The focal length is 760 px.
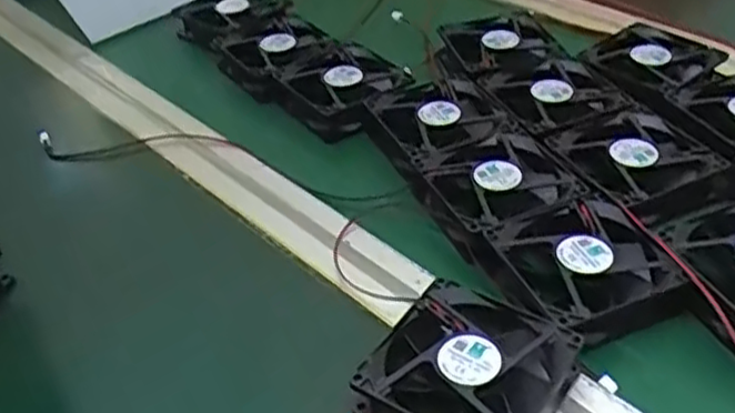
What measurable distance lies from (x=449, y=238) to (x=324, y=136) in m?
0.149

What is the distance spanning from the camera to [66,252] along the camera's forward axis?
0.648m

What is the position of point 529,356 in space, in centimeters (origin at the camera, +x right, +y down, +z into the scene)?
(7.6, 7.1, 35.7)

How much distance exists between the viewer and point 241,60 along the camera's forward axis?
600 millimetres

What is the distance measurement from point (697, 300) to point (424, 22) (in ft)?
1.266

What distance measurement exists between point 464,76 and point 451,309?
23.2 cm

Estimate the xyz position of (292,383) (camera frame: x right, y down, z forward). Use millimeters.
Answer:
(-61, 144, 619)

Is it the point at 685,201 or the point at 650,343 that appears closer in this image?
the point at 650,343

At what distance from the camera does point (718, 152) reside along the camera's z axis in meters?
0.449

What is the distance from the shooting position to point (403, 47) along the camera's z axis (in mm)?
660

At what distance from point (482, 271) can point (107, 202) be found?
0.300 m

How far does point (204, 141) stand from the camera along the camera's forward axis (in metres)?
0.542

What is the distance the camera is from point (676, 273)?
14.95 inches

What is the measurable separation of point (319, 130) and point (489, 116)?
12.1cm

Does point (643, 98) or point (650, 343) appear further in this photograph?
point (643, 98)

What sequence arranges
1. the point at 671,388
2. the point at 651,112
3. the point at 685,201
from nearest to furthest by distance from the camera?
the point at 671,388 < the point at 685,201 < the point at 651,112

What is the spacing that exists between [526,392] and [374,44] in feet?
1.219

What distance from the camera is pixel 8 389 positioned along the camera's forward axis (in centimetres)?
42.9

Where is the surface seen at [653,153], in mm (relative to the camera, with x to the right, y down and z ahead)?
(174, -32, 463)

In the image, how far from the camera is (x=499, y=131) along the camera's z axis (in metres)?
0.494

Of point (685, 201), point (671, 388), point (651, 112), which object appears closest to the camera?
point (671, 388)

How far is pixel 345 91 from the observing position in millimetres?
547

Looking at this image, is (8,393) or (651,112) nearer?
(8,393)
